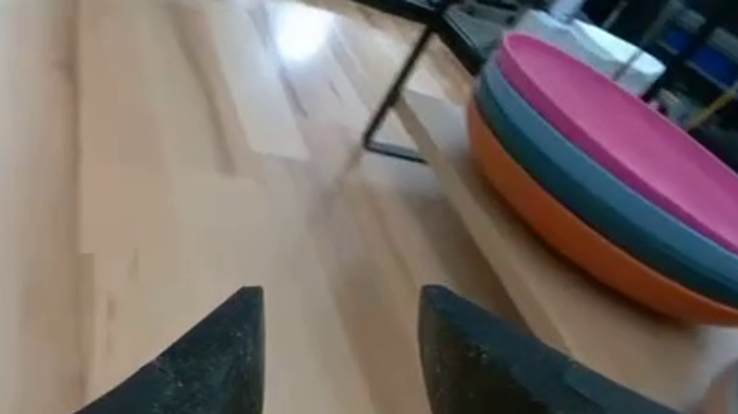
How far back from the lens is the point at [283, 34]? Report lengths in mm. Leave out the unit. 481
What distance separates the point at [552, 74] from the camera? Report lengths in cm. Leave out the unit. 35.3
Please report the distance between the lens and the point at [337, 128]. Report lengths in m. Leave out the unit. 0.403
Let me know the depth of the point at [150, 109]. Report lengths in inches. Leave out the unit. 12.4
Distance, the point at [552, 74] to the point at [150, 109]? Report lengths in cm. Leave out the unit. 22.7
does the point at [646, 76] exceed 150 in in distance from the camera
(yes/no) No.
